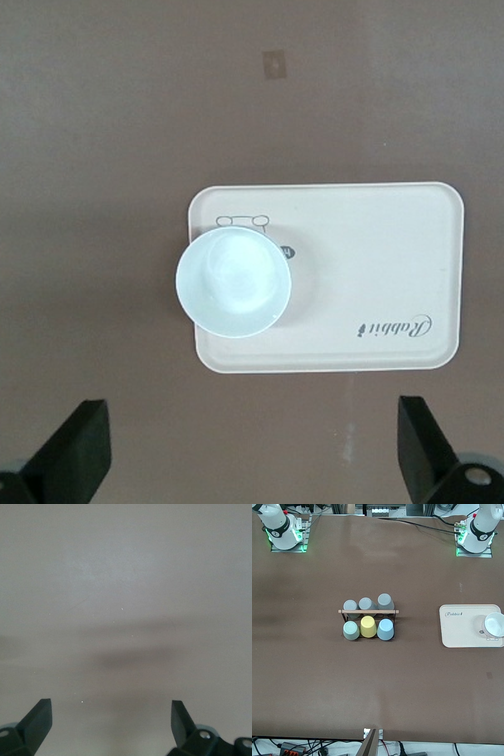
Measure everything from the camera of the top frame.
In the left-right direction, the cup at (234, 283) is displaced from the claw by five centimetres to the left.
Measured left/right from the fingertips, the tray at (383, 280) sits twelve centimetres to the right.
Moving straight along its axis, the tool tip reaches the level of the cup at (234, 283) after thirty-eight centimetres.
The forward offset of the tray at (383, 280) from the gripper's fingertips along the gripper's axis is thirty-nine centimetres.
